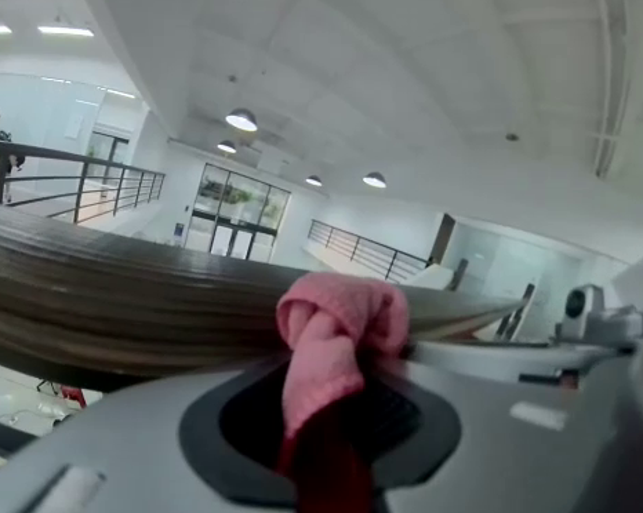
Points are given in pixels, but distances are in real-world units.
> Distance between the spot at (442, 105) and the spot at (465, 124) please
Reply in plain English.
A straight line from the spot at (442, 105) to the spot at (465, 124) would be 2.0 feet long.
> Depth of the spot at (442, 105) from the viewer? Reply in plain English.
The spot at (442, 105) has a depth from the camera of 9.1 feet.
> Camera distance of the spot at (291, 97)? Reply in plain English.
From where the picture was taken, the spot at (291, 97) is about 12.5 feet away.
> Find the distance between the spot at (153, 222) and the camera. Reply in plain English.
Looking through the camera, the spot at (153, 222) is about 18.2 feet away.
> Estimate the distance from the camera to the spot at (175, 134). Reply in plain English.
The spot at (175, 134) is at a depth of 15.1 feet.
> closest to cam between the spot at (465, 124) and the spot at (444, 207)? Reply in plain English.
Of the spot at (444, 207) and the spot at (465, 124), the one nearer the lens is the spot at (465, 124).
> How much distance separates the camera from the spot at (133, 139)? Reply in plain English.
Relative to the camera, the spot at (133, 139) sits at a depth of 8.7 feet.
